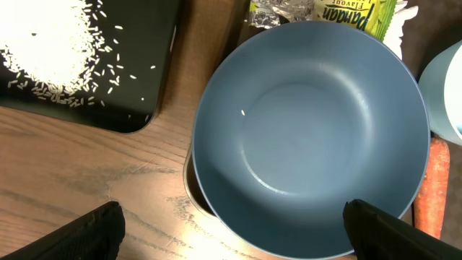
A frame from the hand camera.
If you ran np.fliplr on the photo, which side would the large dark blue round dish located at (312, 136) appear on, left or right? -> left
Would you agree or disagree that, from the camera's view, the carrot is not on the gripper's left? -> agree
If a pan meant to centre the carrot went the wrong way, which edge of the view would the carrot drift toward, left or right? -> right
